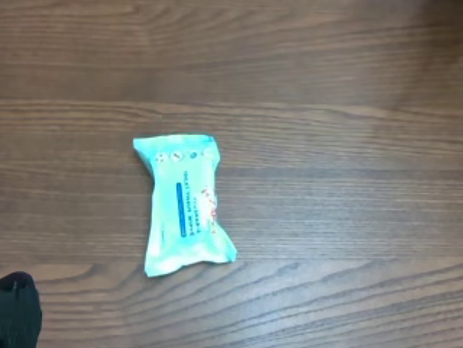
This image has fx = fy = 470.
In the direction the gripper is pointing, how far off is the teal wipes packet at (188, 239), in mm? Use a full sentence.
The along-axis distance from the fingertips to the teal wipes packet at (188, 239) works out to 247 mm.
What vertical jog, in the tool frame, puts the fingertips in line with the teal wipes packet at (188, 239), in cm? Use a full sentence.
The up/down move of the end effector in its own frame that lines it up with the teal wipes packet at (188, 239) is 18.4 cm down.
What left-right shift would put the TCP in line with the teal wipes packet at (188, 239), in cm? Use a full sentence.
The sideways correction needed to align the end effector with the teal wipes packet at (188, 239) is 7.7 cm left.
